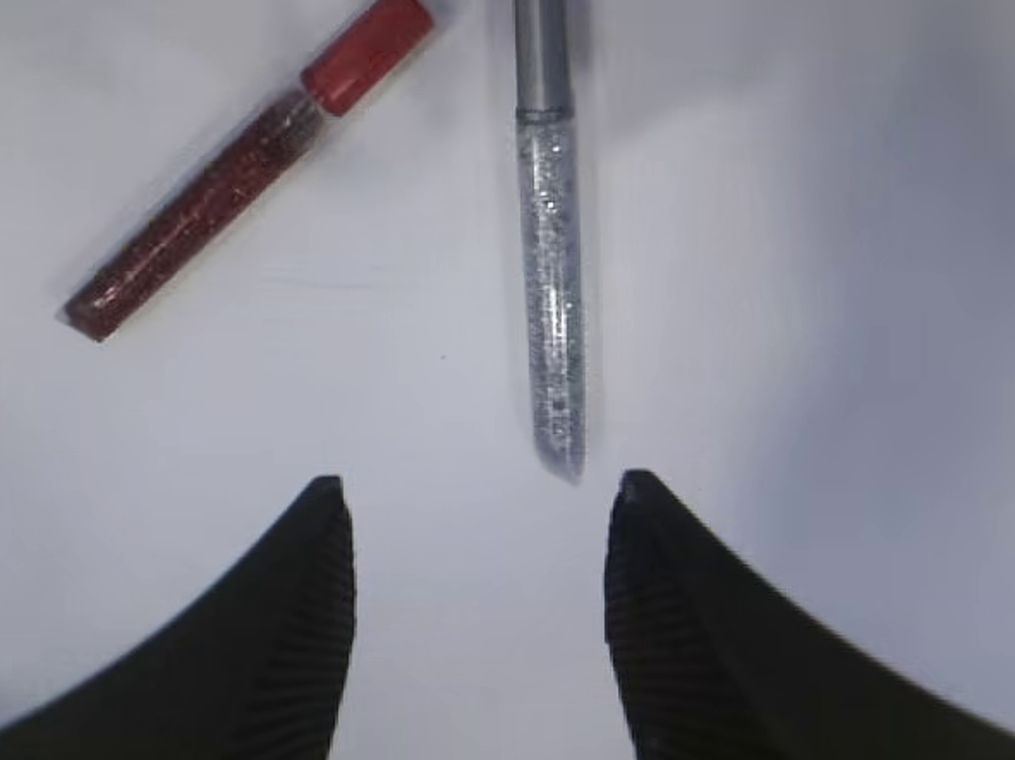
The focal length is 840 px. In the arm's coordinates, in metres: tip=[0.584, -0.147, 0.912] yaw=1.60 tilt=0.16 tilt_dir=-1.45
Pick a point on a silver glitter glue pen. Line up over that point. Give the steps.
Silver glitter glue pen: at (545, 105)
Where the gripper would land: (529, 251)
Gap right in the picture: about 0.002 m
Gap up in the picture: about 0.036 m
Picture right, in the arm's axes = (cos(yaw), sin(yaw)) = (cos(1.60), sin(1.60)) = (-0.029, 1.000)
Picture up, in the arm's axes = (-sin(yaw), cos(yaw)) = (-1.000, -0.029)
Move = gap right * picture right + gap up * picture up = 0.002 * (-0.029, 1.000) + 0.036 * (-1.000, -0.029) = (-0.036, 0.001) m
Goal = tip + move = (0.584, -0.147) + (-0.036, 0.001) = (0.548, -0.146) m
Distance to move = sqrt((-0.036)^2 + 0.001^2) = 0.036 m
Already lined up (within 0.02 m)? 0.036 >= 0.02, so no
